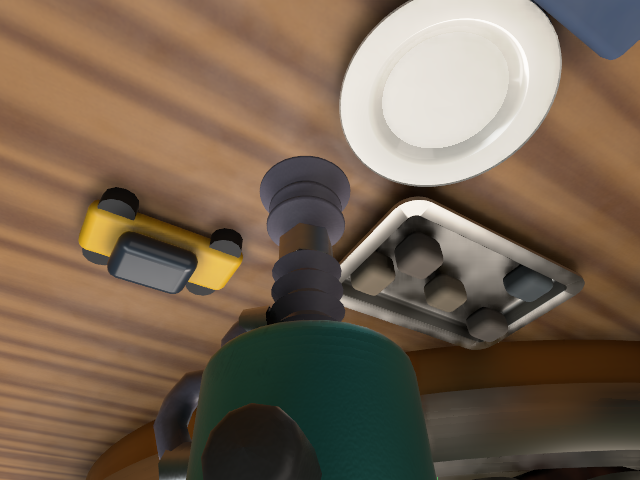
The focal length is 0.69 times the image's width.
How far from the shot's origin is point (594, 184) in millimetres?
364

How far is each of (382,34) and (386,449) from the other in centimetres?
24.8

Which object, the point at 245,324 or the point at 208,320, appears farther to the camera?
the point at 208,320

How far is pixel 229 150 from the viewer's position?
32.8 cm

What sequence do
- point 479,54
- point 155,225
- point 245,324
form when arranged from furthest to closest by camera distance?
1. point 155,225
2. point 479,54
3. point 245,324

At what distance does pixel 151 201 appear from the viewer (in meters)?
0.360

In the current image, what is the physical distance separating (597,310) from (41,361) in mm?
639

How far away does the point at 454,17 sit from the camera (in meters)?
0.254

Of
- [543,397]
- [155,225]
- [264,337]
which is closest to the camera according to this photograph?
[264,337]

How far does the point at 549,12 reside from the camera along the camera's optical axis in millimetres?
250

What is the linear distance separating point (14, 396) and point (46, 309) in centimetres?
22.8

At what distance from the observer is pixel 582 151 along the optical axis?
34.0 cm

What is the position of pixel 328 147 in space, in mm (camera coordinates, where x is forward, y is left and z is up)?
(329, -6, 68)

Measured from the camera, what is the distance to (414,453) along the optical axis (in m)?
0.064

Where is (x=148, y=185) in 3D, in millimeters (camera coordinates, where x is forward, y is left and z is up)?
(348, 133, 42)

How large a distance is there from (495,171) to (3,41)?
1.119ft

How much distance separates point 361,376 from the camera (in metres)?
0.067

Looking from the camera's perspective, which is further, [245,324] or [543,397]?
[543,397]

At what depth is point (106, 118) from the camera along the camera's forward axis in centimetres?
30.5

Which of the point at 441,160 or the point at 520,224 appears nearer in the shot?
the point at 441,160

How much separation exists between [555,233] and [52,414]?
683 mm

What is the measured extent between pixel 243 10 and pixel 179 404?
0.239 meters

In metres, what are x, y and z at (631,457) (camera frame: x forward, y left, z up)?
(0.459, -0.318, -0.222)
